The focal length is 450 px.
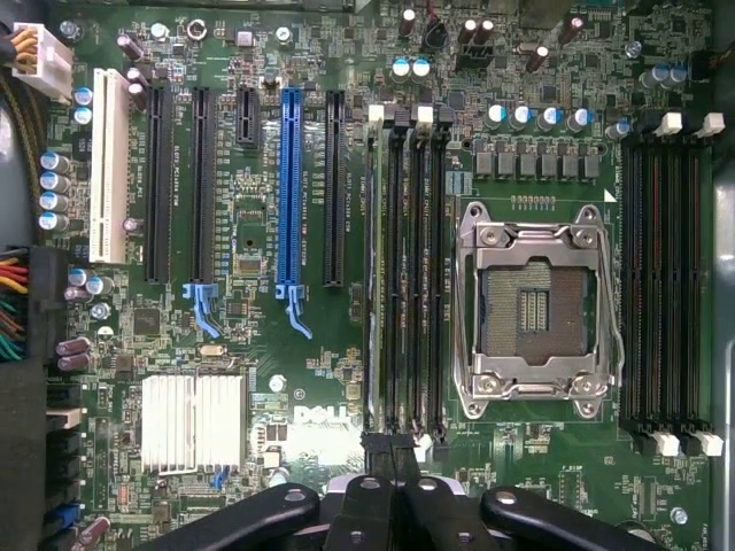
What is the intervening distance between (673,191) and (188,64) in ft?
0.797

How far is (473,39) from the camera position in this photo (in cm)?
21.7

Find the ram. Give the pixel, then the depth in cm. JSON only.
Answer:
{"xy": [376, 287], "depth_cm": 21.4}

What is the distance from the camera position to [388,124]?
214 millimetres

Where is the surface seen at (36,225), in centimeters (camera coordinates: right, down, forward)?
(-15.5, -2.6, 21.0)

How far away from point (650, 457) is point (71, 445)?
276 millimetres

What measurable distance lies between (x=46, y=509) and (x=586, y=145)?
0.975ft

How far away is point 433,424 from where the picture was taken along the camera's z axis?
214 millimetres

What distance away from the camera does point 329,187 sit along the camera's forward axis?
0.705ft

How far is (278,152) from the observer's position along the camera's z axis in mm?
216

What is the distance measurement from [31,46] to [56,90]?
0.061 feet

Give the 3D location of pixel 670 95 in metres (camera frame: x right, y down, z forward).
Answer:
(0.152, -0.093, 0.224)

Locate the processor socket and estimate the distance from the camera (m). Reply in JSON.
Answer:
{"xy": [538, 305], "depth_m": 0.216}

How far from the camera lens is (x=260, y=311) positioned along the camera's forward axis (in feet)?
0.702

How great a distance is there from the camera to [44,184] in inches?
7.98

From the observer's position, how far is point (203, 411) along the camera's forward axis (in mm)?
204
